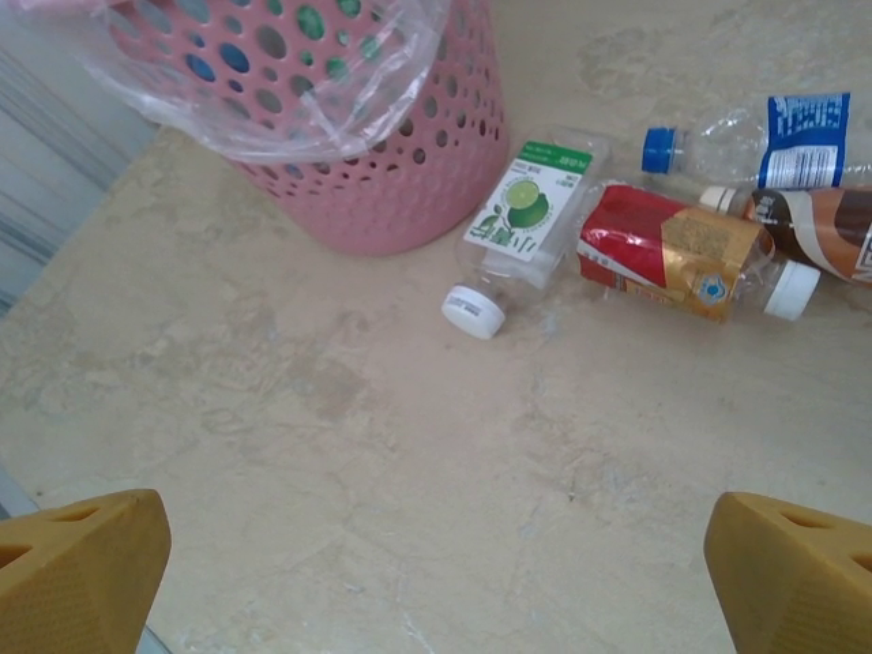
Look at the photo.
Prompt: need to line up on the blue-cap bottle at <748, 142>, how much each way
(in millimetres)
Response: right 198 / up 23

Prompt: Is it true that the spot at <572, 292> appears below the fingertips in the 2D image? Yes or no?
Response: no

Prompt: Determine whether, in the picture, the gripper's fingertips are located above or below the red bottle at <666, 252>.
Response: below

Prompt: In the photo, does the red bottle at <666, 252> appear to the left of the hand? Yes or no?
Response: no

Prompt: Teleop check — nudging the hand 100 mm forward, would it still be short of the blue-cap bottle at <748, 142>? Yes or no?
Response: yes

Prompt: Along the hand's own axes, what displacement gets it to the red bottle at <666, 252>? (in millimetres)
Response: right 127 / down 26 / forward 217

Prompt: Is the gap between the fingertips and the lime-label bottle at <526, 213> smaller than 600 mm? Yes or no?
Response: yes

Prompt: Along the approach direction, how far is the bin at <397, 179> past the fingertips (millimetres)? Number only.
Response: 294

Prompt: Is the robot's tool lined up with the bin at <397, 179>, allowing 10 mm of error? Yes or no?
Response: no

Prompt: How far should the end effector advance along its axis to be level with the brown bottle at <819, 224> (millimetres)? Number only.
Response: 216

